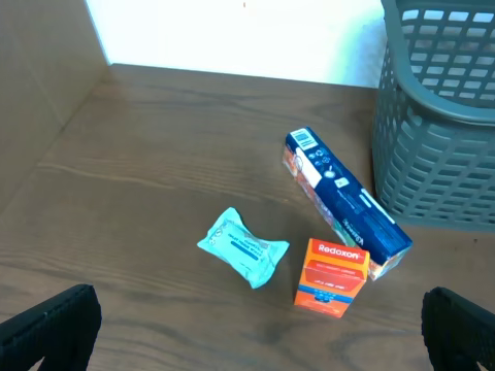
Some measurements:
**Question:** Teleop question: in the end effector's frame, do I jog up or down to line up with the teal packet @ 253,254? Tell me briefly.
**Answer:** You'd move down.

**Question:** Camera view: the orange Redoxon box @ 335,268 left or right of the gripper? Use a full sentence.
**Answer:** Relative to my fingers, the orange Redoxon box @ 335,268 is on my right.

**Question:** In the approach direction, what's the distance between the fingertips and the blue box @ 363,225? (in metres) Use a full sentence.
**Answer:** For the fingertips to be even with the blue box @ 363,225, the arm must advance 0.331 m.

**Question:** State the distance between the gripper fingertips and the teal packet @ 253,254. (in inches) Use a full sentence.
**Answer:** From the end effector fingertips to the teal packet @ 253,254 it is 15.7 in.

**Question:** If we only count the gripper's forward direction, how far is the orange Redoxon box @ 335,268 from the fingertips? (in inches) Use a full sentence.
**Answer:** Moving straight along its axis, the tool tip reaches the level of the orange Redoxon box @ 335,268 after 8.5 in.

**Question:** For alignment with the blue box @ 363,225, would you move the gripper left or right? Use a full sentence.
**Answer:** To center on the blue box @ 363,225, the arm must translate right.

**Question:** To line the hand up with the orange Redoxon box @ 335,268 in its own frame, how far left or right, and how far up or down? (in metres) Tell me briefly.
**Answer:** Go 0.083 m to the right and 0.168 m down.

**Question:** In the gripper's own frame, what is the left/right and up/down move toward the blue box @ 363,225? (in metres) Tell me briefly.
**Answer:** You'd move 0.148 m to the right and 0.187 m down.

